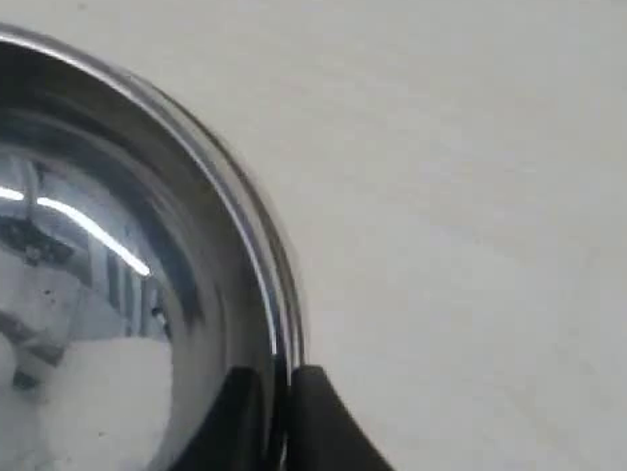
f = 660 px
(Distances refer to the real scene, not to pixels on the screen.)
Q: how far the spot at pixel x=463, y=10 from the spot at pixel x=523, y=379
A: 4.3 in.
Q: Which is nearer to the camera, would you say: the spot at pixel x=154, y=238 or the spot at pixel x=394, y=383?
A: The spot at pixel x=154, y=238.
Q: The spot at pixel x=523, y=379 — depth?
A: 7.7 in.
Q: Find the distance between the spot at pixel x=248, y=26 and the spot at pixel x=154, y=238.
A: 3.2 in.
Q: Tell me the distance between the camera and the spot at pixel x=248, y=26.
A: 8.1 in.
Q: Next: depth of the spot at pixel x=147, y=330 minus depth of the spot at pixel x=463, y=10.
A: -1.4 in.
